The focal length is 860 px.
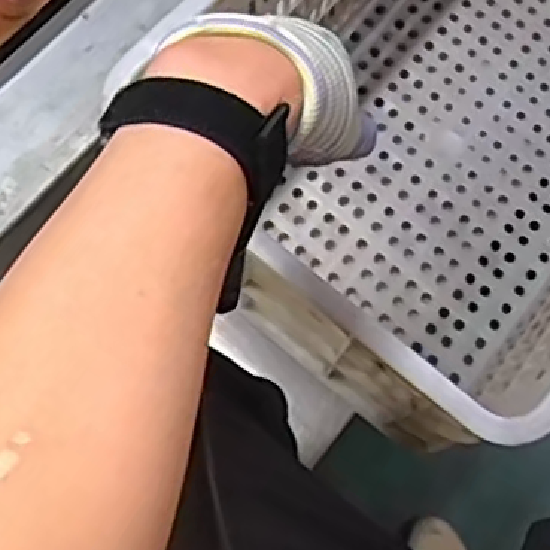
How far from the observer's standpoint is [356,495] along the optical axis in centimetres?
131.2

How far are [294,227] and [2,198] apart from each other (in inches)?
10.65

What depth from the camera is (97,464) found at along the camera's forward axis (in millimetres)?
255

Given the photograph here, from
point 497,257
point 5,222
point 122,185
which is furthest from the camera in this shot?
point 497,257

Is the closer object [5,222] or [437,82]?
[5,222]

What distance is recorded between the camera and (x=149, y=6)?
0.688 meters

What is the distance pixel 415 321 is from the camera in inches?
31.05

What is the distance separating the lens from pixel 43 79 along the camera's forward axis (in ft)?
2.204

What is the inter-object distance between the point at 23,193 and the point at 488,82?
45.3 cm

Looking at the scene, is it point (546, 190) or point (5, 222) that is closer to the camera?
point (5, 222)

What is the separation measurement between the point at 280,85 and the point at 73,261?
10.4cm

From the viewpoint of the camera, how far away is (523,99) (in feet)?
2.704

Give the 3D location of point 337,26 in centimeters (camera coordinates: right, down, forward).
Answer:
(6.2, -24.8, 83.1)

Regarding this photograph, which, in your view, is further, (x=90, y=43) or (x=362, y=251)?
(x=362, y=251)

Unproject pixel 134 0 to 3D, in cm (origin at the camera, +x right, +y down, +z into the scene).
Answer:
(-11.3, -22.4, 69.1)

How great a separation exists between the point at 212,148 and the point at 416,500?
1.116m

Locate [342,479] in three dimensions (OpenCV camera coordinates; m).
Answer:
(0.103, 0.303, 1.307)

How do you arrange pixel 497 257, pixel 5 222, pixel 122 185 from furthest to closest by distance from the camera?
pixel 497 257 > pixel 5 222 > pixel 122 185

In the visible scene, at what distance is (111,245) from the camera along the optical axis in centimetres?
28.4

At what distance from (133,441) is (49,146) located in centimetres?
44.2

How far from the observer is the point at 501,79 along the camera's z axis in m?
0.824

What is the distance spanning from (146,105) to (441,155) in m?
0.544

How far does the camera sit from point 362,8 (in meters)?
0.840
